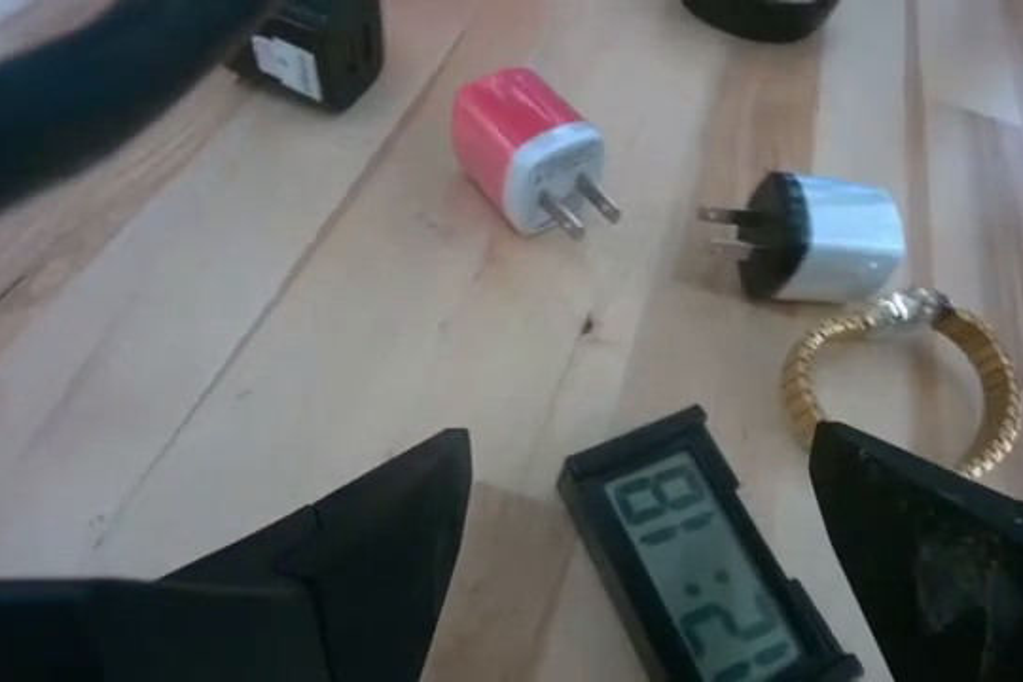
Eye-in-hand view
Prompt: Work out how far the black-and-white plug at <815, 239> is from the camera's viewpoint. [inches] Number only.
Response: 6.2

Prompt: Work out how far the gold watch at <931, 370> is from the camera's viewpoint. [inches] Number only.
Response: 6.8

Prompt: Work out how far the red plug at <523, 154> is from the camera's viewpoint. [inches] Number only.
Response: 6.0

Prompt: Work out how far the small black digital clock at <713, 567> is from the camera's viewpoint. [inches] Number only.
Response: 4.8

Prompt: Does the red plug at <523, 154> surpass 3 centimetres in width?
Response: Yes

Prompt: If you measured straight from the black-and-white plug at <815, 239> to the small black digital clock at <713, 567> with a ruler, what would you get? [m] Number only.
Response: 0.086

